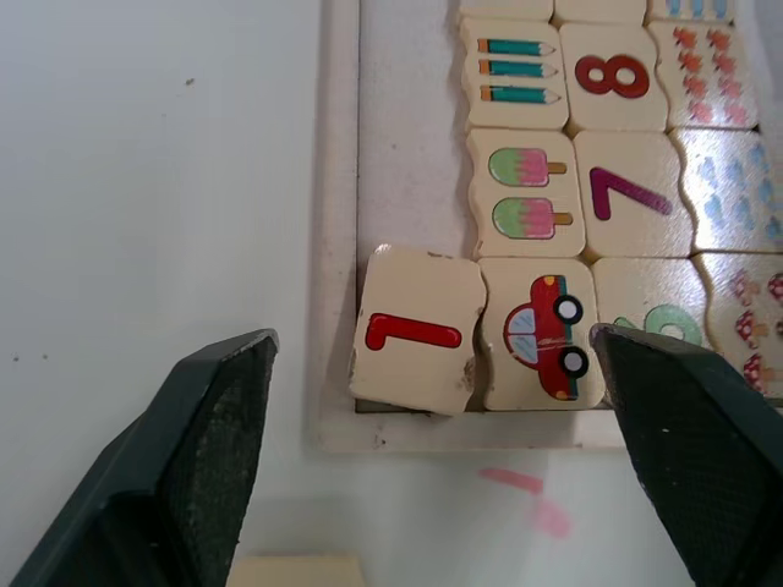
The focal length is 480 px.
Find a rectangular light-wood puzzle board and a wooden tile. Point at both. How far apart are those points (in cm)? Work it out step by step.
Rectangular light-wood puzzle board: pixel (411, 158), depth ≈ 12.2 cm
Wooden tile: pixel (422, 299), depth ≈ 10.9 cm
Gap across the image ≈ 3.6 cm
Depth gap = 12.2 - 10.9 = 1.3 cm
Total distance = sqrt(gap across the image^2 + depth gap^2) = sqrt(3.6^2 + 1.3^2) = 3.8 cm
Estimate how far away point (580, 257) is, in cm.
11.6
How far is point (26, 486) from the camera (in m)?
0.097
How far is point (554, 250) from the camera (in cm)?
11.5
